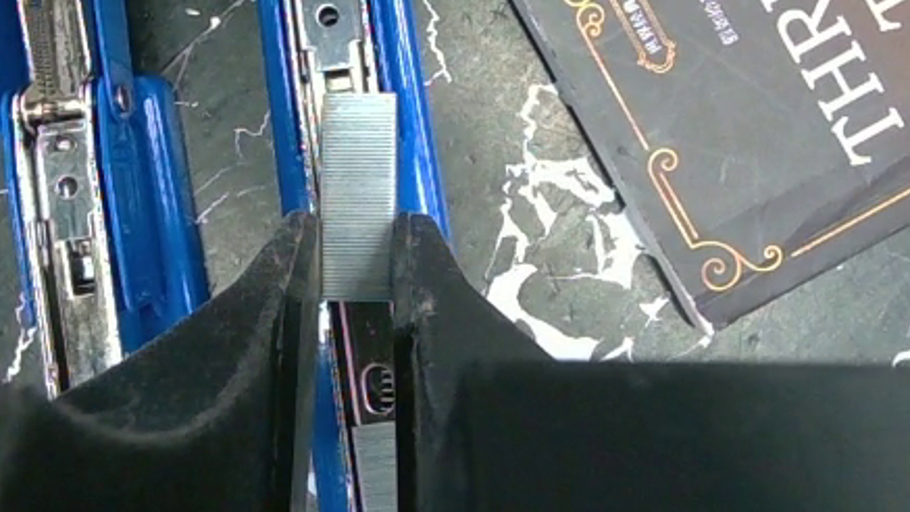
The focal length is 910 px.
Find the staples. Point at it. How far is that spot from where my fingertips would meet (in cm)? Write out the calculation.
Where the fingertips would meet: at (357, 233), depth ≈ 14.9 cm
Staples: at (357, 190), depth ≈ 14.7 cm
Forward = object depth - fingertip depth = 14.7 - 14.9 = -0.2 cm
Right of the fingertips ≈ 0.0 cm
Down from the fingertips ≈ -0.7 cm
Distance = sqrt(forward^2 + right^2 + down^2) = sqrt((-0.2)^2 + 0.0^2 + (-0.7)^2) = 0.7 cm
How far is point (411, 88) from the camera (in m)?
0.181
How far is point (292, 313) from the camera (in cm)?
10.1
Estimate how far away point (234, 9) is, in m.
0.198
